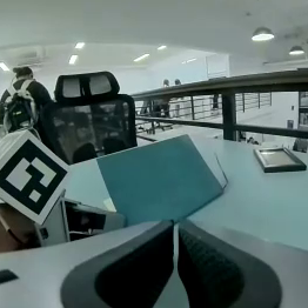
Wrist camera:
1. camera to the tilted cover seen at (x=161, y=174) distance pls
329 mm
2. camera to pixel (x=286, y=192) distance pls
300 mm
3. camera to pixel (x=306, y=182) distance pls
305 mm
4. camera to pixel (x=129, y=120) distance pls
1035 mm
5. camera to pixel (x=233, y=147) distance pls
593 mm
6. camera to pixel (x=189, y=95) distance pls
969 mm
